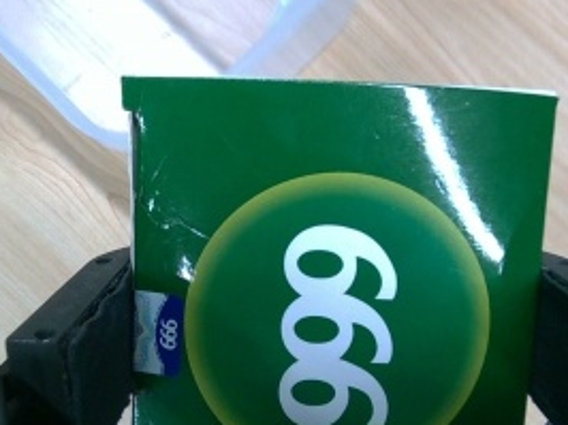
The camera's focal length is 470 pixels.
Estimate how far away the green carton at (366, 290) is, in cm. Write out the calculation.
Real size ≈ 7.2 cm
Endpoints: (137, 286), (535, 294)
Size in the image = sqrt((535 - 137)^2 + (294 - 286)^2) = 398 px
Depth = focal length * real size / size in the image = 470 * 7.2 / 398 = 8.5 cm
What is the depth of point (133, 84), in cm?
8.0
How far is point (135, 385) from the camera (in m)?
0.09
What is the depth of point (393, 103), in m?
0.08
